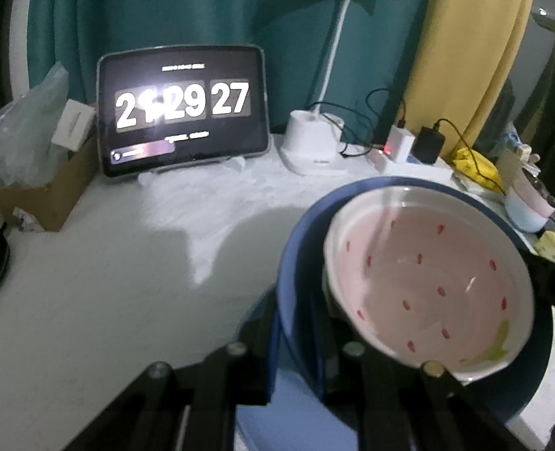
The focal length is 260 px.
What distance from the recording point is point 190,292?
0.208m

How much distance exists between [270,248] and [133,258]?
0.139 meters

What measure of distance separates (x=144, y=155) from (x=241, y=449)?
0.333 m

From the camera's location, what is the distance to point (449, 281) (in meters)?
0.142

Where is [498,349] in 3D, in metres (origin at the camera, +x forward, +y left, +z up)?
(0.083, -0.113, -0.063)

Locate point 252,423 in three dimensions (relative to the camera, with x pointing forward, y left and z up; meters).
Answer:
(0.119, 0.017, -0.117)

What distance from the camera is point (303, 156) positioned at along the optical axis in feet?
1.295

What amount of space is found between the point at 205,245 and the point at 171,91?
0.218 meters

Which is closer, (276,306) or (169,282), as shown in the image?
(276,306)

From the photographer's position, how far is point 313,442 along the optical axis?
0.111m

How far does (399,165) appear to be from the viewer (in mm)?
415

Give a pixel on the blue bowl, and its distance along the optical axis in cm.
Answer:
(297, 266), 12.2 cm

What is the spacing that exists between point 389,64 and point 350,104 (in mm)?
118

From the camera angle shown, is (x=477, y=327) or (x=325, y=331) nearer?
(x=325, y=331)

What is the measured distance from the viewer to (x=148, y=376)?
61 mm

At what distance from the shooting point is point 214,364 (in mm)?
69

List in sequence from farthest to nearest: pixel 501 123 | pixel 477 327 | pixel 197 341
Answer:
pixel 501 123, pixel 197 341, pixel 477 327

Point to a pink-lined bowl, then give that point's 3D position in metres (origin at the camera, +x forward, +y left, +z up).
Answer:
[427, 284], at (0.148, -0.100, -0.039)

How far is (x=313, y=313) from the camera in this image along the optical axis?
0.100 m
